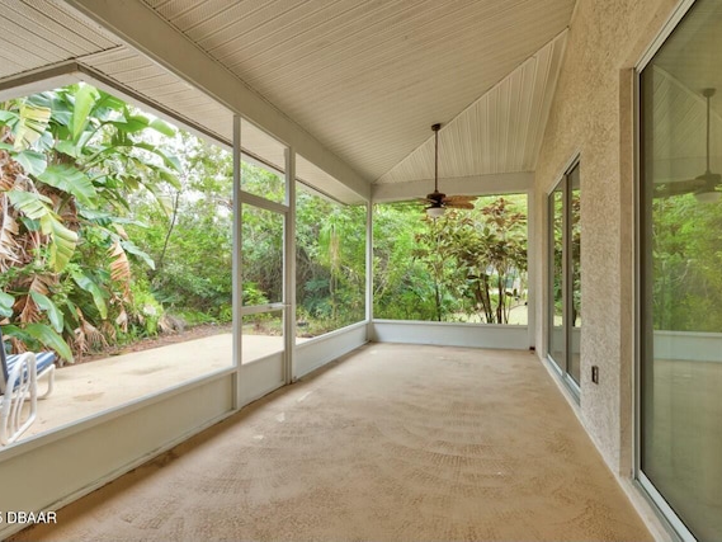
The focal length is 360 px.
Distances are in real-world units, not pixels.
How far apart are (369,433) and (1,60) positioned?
3634 millimetres

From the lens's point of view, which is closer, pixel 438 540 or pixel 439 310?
pixel 438 540

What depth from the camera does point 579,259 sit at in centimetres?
344

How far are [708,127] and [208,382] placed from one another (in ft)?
11.5

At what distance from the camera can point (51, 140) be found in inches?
135

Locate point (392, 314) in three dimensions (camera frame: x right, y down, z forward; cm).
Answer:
(63, 86, 717)

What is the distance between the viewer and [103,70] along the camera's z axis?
2551mm

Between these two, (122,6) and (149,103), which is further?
(149,103)

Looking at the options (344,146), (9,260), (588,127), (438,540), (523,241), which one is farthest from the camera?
(523,241)

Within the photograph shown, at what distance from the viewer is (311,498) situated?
205 cm

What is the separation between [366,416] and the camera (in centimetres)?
326

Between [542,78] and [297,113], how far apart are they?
2821mm

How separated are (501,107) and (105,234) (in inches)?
199

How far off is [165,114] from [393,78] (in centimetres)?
217

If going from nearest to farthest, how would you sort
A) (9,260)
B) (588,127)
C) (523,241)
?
(588,127) → (9,260) → (523,241)

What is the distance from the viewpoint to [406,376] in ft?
15.1

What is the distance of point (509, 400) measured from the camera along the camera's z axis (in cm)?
370

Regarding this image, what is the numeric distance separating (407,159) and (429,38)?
3.10 meters

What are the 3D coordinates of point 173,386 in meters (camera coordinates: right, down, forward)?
(-1.45, 0.89, 2.78)

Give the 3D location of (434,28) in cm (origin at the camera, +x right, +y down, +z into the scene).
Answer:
(61, -200, 297)

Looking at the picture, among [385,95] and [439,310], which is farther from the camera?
[439,310]

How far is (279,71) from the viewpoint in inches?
128

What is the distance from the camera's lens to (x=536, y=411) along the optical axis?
3384 millimetres
